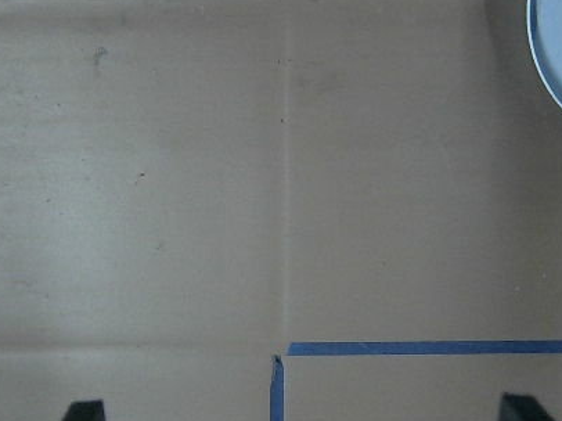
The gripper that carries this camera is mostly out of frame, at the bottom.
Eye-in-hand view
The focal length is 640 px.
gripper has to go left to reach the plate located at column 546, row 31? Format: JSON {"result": false}
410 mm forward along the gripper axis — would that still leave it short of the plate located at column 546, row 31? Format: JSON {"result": false}
